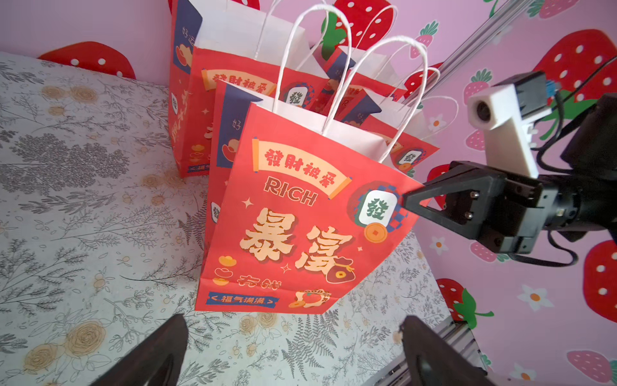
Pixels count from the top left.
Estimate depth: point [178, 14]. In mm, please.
Estimated at 273 millimeters.
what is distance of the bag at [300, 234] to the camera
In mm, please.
Roughly 239 millimeters.
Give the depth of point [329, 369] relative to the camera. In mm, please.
The camera is 424 millimeters from point [329, 369].
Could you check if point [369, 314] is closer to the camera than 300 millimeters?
no
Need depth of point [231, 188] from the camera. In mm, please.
Estimated at 192 millimeters.
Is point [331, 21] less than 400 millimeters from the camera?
no
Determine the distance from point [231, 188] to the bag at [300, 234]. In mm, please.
Best guess: 89 millimeters.
